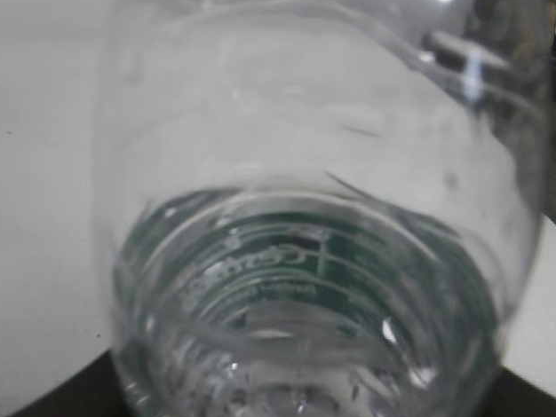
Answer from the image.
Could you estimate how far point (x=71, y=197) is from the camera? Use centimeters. Around 21.0 centimeters.
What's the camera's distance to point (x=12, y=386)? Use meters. About 0.146 meters.
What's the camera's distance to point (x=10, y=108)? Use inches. It's about 9.8 inches away.
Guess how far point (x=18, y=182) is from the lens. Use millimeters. Around 210 millimeters.
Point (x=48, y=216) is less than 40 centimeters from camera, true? yes
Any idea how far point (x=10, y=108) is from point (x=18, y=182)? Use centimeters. Looks like 6.5 centimeters.
